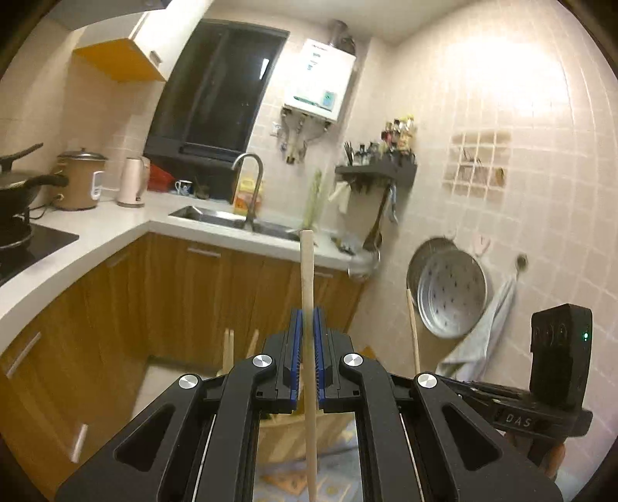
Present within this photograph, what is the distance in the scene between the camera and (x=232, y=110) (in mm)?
1277

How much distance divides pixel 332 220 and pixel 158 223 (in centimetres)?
99.6

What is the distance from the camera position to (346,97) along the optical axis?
1.299 metres

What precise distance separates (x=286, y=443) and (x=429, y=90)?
132.4 cm

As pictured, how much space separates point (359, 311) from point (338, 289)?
0.585 ft

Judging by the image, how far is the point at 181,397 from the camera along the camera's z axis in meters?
0.057

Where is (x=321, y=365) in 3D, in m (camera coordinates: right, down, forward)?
(0.005, 0.042, 0.084)

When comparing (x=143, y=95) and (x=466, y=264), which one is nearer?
(x=466, y=264)

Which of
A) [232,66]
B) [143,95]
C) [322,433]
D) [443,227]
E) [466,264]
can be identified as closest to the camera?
[322,433]

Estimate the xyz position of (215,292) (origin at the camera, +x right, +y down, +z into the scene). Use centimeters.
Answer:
(-40.9, 15.9, 97.5)

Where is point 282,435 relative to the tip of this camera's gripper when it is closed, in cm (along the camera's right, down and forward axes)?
(-2.9, 16.0, 7.3)

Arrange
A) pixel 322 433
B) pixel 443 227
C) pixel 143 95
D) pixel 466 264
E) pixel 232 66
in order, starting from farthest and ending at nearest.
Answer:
pixel 232 66 → pixel 143 95 → pixel 443 227 → pixel 466 264 → pixel 322 433

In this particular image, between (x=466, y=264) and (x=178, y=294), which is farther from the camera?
(x=178, y=294)

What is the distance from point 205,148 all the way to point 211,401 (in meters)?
1.584

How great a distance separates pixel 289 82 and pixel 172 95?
80.7cm

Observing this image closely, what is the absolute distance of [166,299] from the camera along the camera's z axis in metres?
0.928

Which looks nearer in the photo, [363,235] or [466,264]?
[466,264]

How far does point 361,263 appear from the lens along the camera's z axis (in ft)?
3.497

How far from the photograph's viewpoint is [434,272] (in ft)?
2.332

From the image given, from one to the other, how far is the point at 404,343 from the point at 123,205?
1380mm

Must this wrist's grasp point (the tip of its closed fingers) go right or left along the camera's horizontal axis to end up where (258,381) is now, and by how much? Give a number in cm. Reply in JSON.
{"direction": "left", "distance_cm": 1.7}

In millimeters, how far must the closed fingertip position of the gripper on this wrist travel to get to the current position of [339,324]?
1133

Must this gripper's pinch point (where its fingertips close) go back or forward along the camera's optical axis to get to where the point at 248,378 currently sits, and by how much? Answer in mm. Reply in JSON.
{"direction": "back", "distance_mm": 60}

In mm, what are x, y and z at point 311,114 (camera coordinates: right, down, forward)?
(13, -853, 1253)

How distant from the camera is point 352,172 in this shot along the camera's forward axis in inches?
43.27

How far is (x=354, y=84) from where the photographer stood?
4.160ft

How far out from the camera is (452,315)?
0.632 m
